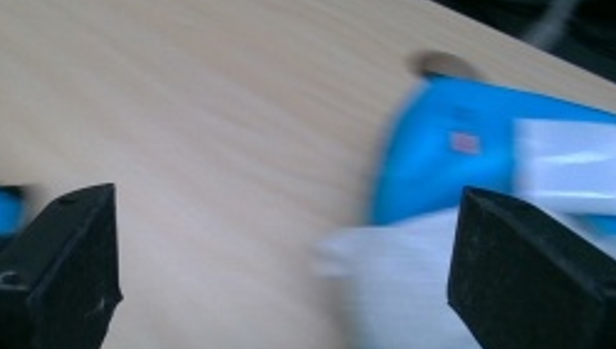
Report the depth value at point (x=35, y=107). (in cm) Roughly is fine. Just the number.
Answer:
29
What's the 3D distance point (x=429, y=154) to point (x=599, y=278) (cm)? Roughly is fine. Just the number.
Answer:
16
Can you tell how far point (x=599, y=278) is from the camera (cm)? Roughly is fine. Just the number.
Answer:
7
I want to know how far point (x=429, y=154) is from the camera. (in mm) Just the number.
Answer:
232
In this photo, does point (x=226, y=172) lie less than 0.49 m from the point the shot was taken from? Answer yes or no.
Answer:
yes
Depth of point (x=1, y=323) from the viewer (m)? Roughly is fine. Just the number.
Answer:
0.06
